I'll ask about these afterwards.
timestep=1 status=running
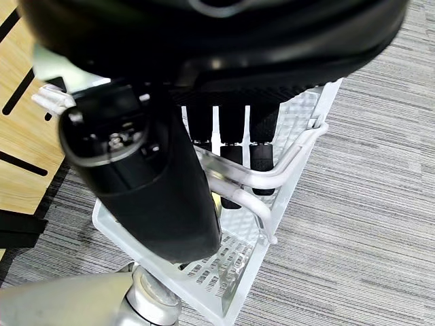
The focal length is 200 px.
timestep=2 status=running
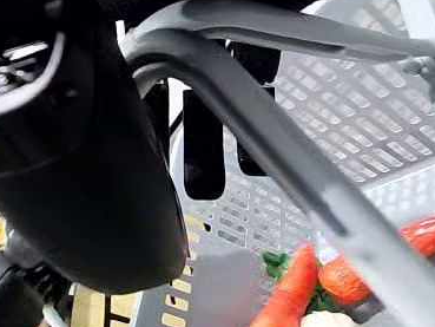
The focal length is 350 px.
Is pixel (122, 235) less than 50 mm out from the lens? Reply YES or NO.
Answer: NO.
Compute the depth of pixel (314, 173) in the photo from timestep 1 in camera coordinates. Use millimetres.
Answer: 667 mm.
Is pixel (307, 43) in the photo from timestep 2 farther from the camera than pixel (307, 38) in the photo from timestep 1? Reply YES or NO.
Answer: YES.
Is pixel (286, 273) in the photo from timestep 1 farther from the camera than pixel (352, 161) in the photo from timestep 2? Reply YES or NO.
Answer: YES.
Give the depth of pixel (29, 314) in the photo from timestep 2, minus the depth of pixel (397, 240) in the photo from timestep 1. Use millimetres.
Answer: -414 mm.
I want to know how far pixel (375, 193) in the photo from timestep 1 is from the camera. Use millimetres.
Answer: 636 mm.
